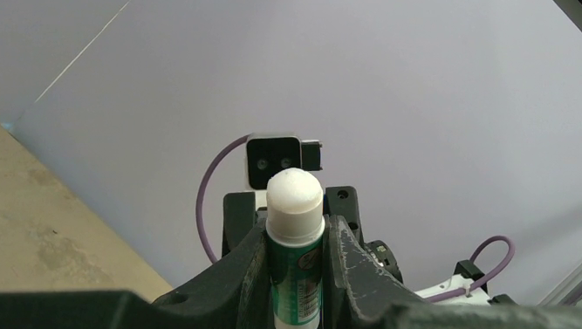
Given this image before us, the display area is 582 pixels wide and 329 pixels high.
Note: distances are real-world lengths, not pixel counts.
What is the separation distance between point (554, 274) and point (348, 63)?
606 mm

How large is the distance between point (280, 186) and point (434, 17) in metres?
0.728

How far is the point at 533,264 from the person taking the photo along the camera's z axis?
2.381ft

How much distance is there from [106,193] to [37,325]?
2.764 feet

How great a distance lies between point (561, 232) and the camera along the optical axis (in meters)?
0.715

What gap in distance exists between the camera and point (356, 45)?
0.733 metres

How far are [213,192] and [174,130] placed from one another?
14.7 centimetres

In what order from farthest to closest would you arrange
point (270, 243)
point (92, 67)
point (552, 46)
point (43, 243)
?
point (92, 67) > point (552, 46) > point (43, 243) > point (270, 243)

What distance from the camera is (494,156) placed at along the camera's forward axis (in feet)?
2.358

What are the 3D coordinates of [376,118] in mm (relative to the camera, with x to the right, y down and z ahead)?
(172, -93, 737)

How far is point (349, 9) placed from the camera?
73.0cm

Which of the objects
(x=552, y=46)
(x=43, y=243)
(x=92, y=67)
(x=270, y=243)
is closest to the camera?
(x=270, y=243)

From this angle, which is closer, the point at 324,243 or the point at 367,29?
the point at 324,243

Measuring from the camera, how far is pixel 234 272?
93mm

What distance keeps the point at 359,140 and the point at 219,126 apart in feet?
0.925

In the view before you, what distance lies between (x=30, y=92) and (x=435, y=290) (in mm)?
814

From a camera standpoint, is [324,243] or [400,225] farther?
[400,225]

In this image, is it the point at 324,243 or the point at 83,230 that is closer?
the point at 324,243

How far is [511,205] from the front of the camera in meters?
0.721

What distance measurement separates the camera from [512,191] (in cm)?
71.9

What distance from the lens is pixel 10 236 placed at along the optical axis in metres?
0.567

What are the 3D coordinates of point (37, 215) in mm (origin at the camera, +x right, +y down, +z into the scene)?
(-407, 83, 640)

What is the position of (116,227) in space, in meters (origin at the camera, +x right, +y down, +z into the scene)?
(-0.353, 0.128, 0.795)
